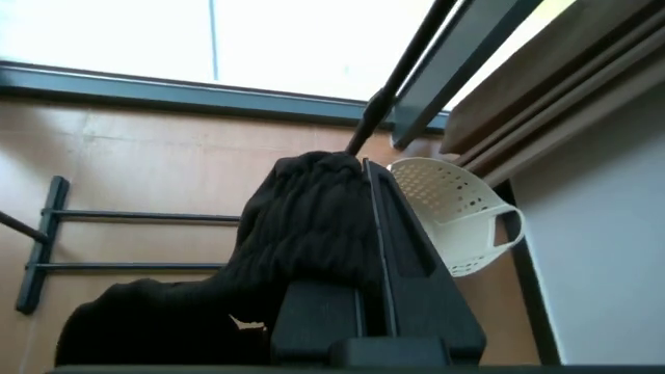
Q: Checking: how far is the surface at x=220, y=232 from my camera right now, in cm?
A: ~114 cm.
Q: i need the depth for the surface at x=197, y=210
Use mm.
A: ~1146 mm.
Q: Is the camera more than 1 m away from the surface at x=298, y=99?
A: Yes.
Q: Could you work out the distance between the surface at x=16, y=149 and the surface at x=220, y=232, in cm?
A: ~71 cm.
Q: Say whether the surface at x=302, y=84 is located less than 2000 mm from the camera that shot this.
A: Yes.
